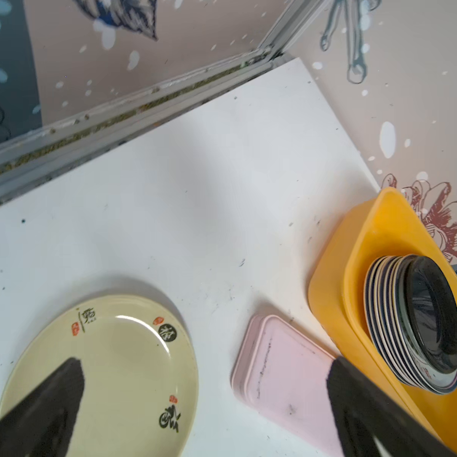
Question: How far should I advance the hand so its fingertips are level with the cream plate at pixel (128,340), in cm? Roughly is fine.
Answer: 10 cm

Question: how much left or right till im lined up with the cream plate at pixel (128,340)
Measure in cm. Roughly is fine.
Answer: left 7 cm

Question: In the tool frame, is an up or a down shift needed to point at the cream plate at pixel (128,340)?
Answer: down

